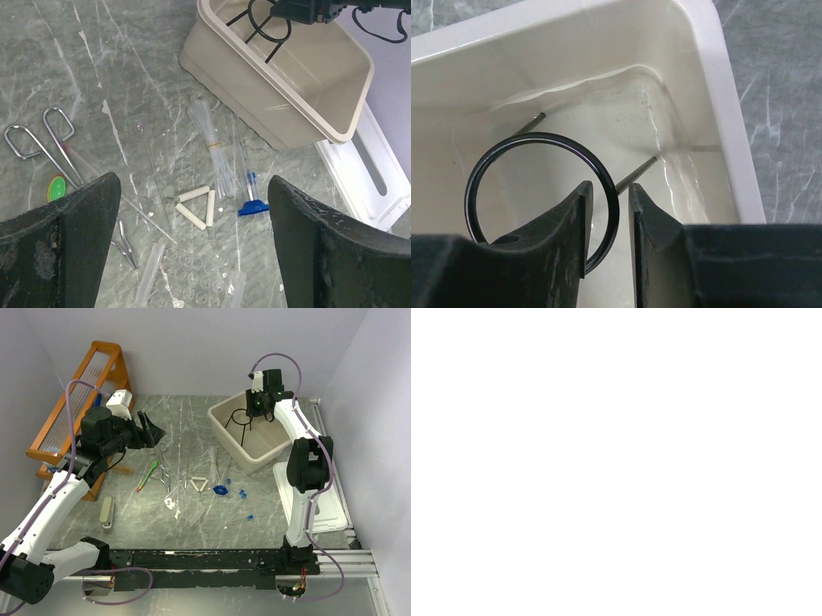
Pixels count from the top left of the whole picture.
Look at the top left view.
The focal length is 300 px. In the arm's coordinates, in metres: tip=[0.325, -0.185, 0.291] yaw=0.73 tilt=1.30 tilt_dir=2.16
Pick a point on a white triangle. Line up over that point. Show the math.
White triangle: pixel (197, 208)
Spot straight below the gripper: (101, 228)
Error right in the image: about 0.133 m
Error up in the image: about 0.038 m
Image right, in the arm's axes = (cos(yaw), sin(yaw)) = (cos(0.73), sin(0.73)) = (0.745, 0.667)
Image up, in the arm's axes = (-sin(yaw), cos(yaw)) = (-0.667, 0.745)
Move = error right * image right + error up * image up = 0.133 * (0.745, 0.667) + 0.038 * (-0.667, 0.745) = (0.074, 0.117) m
New position = tip + move = (0.325, -0.185) + (0.074, 0.117) = (0.399, -0.068) m
Length of the move = sqrt(0.074^2 + 0.117^2) = 0.138 m
Lined up before the move (within 0.02 m)? 0.138 >= 0.02, so no
